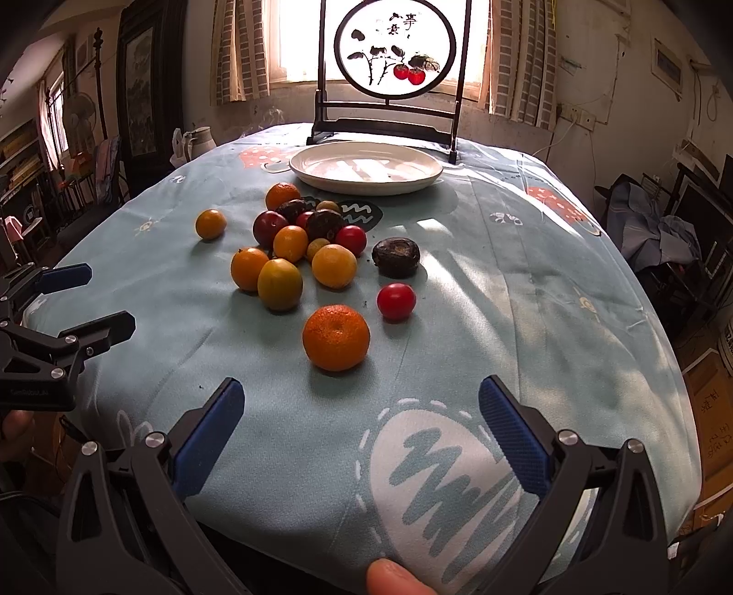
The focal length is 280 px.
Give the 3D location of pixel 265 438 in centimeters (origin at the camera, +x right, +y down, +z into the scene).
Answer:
(-5.6, 8.0, 14.0)

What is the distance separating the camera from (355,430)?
148 millimetres

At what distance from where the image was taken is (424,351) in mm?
196

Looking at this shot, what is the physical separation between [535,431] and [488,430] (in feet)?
0.296

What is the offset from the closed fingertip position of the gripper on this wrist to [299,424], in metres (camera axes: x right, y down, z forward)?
(-0.038, 0.037, 0.021)

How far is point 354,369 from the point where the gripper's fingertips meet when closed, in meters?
0.058

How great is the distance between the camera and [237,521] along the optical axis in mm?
100

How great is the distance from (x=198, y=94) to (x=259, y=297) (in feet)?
5.661

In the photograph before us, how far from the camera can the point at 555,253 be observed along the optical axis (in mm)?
294

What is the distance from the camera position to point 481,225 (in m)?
0.334

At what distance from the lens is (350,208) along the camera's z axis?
35.6 cm

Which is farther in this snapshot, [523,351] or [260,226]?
[260,226]

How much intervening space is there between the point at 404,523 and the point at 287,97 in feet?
5.063

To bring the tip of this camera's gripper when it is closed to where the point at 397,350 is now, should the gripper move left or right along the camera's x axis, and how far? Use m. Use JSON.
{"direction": "right", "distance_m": 0.023}

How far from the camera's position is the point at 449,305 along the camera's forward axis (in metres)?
0.230

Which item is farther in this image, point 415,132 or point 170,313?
point 415,132

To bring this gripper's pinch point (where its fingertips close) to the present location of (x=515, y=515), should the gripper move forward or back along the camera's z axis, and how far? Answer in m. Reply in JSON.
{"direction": "back", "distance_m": 0.027}

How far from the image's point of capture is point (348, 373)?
0.601 ft

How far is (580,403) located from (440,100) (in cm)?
128.0

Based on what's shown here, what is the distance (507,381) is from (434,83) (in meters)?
0.632

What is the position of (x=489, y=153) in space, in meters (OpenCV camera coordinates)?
(0.346, -0.399, 0.643)

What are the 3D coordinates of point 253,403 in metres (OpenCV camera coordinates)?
(-0.069, 0.066, 0.158)

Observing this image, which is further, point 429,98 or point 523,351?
point 429,98

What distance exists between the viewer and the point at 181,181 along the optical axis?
0.438 m

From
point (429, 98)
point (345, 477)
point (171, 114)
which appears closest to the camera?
point (345, 477)

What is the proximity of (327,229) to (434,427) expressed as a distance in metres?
0.208

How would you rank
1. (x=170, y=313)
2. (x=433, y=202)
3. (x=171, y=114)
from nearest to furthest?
(x=170, y=313) → (x=433, y=202) → (x=171, y=114)
